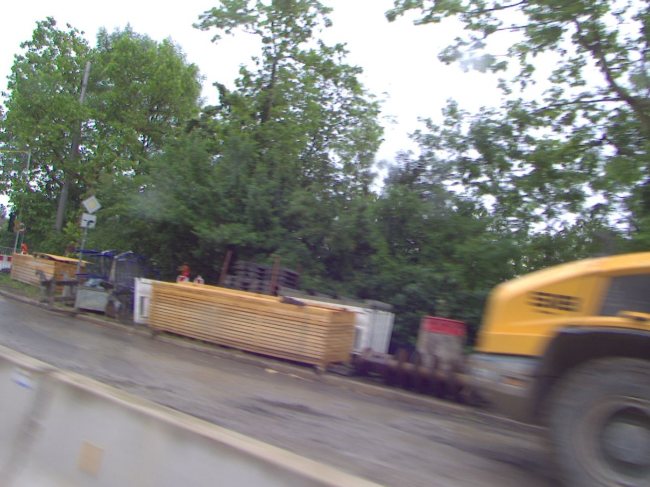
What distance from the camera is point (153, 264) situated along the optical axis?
16.4 metres

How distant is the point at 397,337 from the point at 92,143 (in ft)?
62.2

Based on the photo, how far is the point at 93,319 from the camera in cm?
1256

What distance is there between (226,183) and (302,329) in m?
6.51

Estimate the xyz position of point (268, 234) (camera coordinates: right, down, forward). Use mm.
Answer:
(-1469, -229, 13755)

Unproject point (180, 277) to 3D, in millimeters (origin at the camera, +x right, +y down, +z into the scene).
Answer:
(-3768, 848, 13836)

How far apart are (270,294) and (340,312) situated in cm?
236

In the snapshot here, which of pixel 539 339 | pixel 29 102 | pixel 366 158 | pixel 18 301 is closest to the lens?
pixel 539 339

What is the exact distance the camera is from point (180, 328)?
11.1 m

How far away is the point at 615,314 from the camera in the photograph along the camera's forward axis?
4696mm

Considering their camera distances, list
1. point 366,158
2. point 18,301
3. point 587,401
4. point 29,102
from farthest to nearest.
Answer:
1. point 29,102
2. point 18,301
3. point 366,158
4. point 587,401

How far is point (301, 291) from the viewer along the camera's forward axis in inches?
506

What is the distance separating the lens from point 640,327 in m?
4.57

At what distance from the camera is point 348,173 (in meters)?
18.3

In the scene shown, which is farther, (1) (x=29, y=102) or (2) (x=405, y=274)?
(1) (x=29, y=102)

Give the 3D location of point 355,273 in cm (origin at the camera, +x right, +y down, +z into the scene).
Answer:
(79, 74, 1358)

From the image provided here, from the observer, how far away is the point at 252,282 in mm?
11909

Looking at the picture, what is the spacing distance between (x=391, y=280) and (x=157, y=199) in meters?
6.84

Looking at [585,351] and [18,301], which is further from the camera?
[18,301]

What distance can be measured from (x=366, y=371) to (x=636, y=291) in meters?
5.15

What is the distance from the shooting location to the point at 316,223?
1407 centimetres

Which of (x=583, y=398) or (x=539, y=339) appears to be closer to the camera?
(x=583, y=398)

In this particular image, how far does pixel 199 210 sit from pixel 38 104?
11.6m
